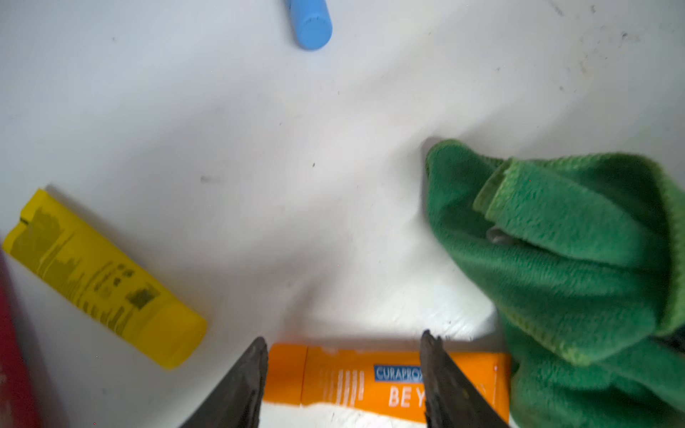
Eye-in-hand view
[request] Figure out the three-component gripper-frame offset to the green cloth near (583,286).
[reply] 106 millimetres right, 13 millimetres up and 17 millimetres forward
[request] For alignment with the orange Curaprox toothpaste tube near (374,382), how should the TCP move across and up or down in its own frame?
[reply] 20 millimetres right and 64 millimetres down
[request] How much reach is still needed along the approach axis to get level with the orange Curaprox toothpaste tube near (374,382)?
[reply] approx. 23 millimetres
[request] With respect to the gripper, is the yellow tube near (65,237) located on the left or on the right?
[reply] left
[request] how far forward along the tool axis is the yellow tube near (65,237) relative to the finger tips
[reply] approx. 68 millimetres
